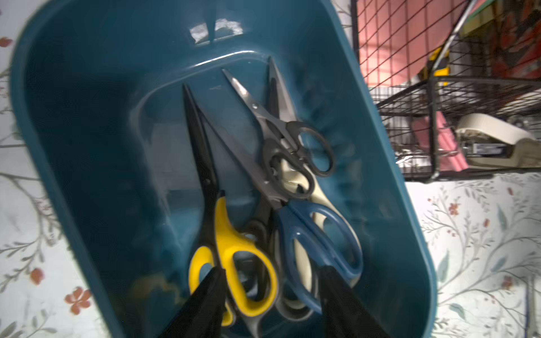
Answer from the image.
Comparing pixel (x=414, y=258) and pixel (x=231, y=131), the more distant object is pixel (x=231, y=131).
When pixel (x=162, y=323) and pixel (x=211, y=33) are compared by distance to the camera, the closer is pixel (x=162, y=323).
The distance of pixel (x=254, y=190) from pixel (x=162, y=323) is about 4 in.
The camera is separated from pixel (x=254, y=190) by 6 in.
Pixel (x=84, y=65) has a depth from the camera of 4 in.
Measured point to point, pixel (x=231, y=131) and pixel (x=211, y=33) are 3 in apart.
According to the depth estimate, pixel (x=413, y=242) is 5 in from the camera.
